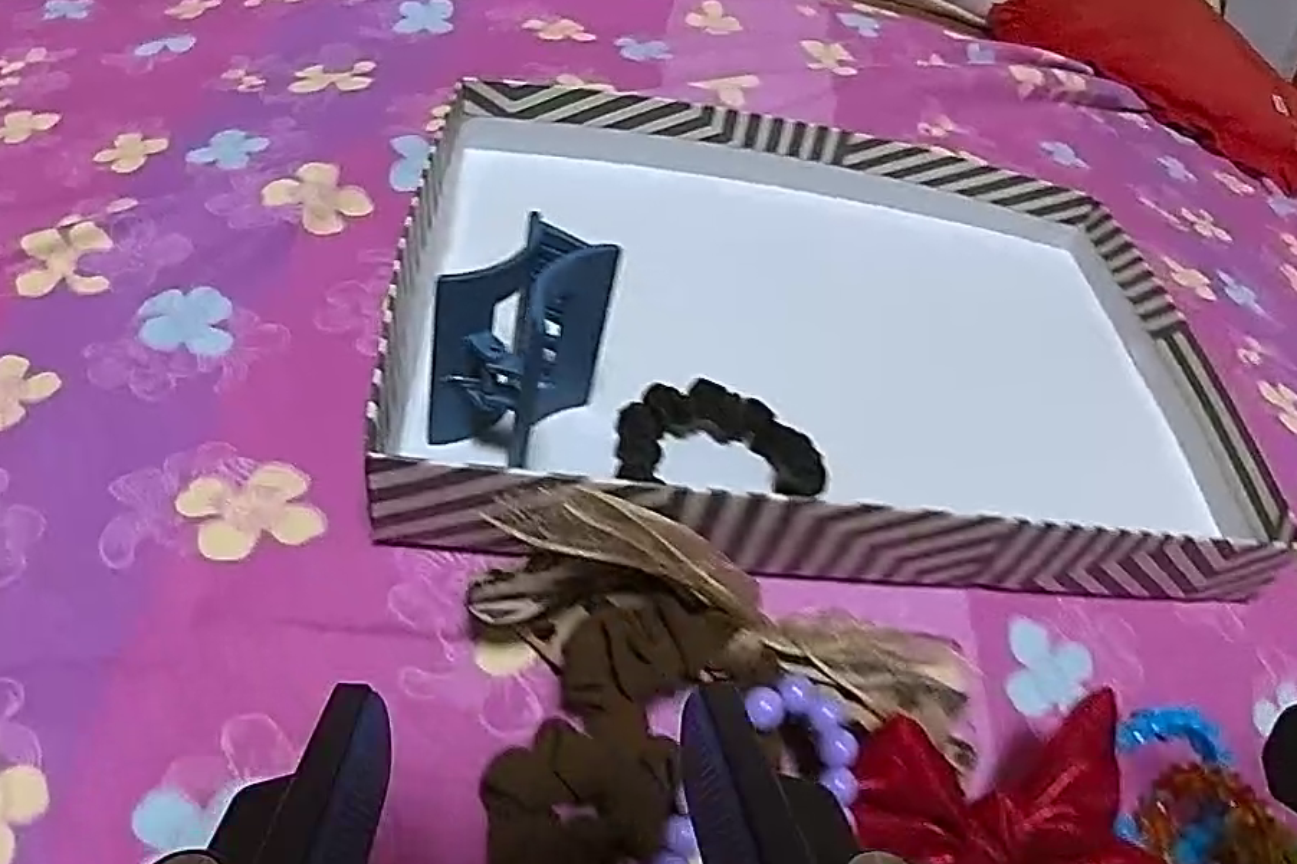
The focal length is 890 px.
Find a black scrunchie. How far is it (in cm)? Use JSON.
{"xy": [718, 413], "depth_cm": 27.6}
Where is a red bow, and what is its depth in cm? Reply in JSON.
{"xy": [1037, 847], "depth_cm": 18.0}
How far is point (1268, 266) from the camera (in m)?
0.46
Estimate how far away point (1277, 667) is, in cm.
24.2
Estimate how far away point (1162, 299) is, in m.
0.33
